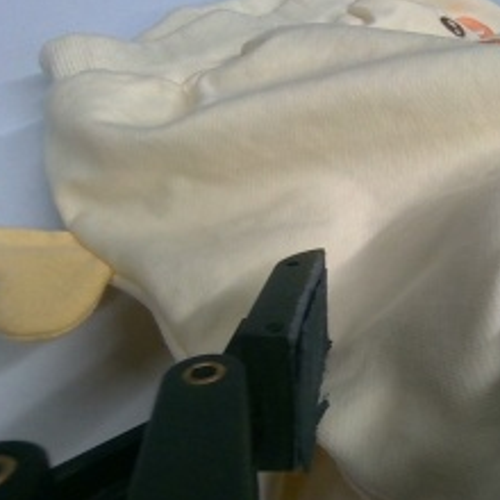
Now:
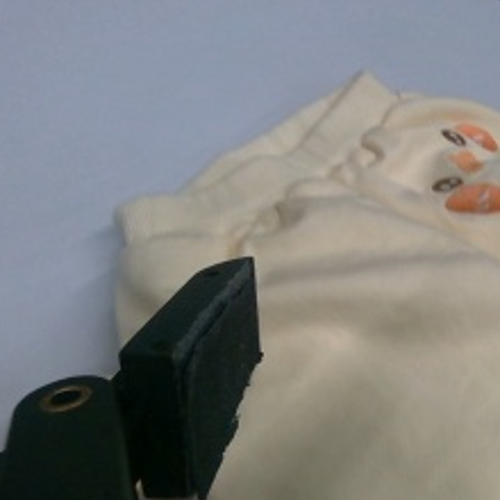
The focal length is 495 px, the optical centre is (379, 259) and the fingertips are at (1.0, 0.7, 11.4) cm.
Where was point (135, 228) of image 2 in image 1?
[64, 65]
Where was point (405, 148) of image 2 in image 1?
[400, 20]
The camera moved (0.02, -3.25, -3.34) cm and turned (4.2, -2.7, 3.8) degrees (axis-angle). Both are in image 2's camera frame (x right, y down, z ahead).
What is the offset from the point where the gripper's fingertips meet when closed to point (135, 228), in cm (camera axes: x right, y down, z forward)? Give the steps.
Match in image 1: (64, 65)
Lens distortion: small
With the camera's turn undone = (64, 65) rotated by (-4.2, 2.7, -3.8) degrees = (92, 130)
Shift in y = 130 − 228 = -98 px
Pixels from centre = 130 − 259 = -129 px
Depth = (focal length × move down − pixels from centre × move ahead) / shift = (495 × (-3.25) − (-129) × (-3.34)) / (-98) = (-1608.75 − 430.86) / (-98) = -2039.61 / (-98) = 20.8 cm
Right of the camera = (x − centre x) × depth / focal length = (135 − 379) × 20.8 / 495 = -10.3 cm
Down from the camera = (y − centre y) × depth / focal length = (228 − 259) × 20.8 / 495 = -1.3 cm
From the fingertips = (right, down, depth) − fingertips = (-10.3, -1.3, 20.8) − (1.0, 0.7, 11.4) = (-11.3, -2.0, 9.4) cm
Between the fingers? no
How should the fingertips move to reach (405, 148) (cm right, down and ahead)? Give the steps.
Match in image 1: (400, 20)
Lens distortion: small
With the camera's turn undone = (400, 20) rotated by (-4.2, 2.7, -3.8) degrees = (408, 61)
Shift in y = 61 − 148 = -87 px
Pixels from centre = 61 − 259 = -198 px
Depth = (focal length × move down − pixels from centre × move ahead) / shift = (495 × (-3.25) − (-198) × (-3.34)) / (-87) = (-1608.75 − 661.32) / (-87) = -2270.07 / (-87) = 26.1 cm
Right of the camera = (x − centre x) × depth / focal length = (405 − 379) × 26.1 / 495 = 1.4 cm
Down from the camera = (y − centre y) × depth / focal length = (148 − 259) × 26.1 / 495 = -5.9 cm
From the fingertips = (right, down, depth) − fingertips = (1.4, -5.9, 26.1) − (1.0, 0.7, 11.4) = (0.4, -6.6, 14.7) cm
Between the fingers? no
